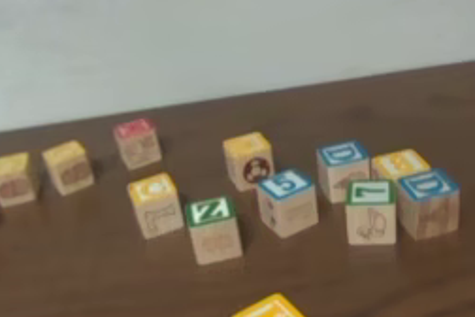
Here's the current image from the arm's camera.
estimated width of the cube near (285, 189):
4.0 centimeters
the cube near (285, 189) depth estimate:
40.0 centimeters
